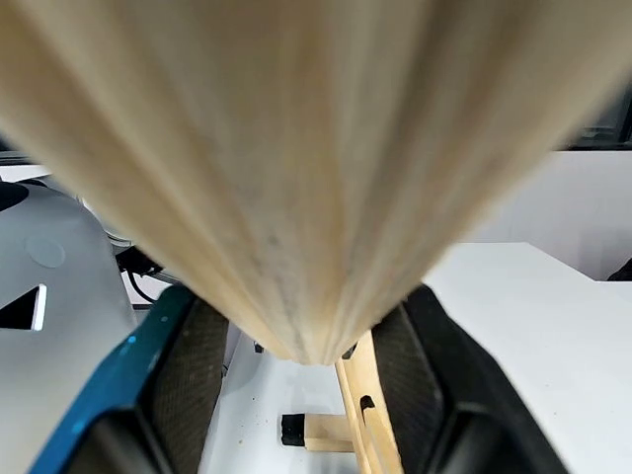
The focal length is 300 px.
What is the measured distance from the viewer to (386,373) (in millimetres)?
80

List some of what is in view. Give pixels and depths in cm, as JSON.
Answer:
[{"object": "leg", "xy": [317, 148], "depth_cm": 4.6}]

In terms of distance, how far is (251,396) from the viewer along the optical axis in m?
0.409

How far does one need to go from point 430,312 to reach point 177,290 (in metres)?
0.060

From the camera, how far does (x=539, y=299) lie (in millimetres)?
588

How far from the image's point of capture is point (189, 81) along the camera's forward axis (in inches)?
1.61

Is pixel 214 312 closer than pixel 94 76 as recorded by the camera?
No

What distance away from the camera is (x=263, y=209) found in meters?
0.051

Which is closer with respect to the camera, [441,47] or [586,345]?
[441,47]

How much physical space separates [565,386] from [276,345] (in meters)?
0.500

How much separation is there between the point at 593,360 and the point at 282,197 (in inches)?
23.68

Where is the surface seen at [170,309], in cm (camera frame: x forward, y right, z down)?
(6.9, -3.2, 1.3)

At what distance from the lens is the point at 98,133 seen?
1.84 inches

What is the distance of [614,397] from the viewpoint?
1.250ft

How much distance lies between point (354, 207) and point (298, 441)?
0.367 meters

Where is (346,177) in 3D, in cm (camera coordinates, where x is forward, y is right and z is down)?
(4.8, 0.6, -1.2)

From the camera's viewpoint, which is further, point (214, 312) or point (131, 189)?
point (214, 312)

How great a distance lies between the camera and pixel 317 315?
71mm
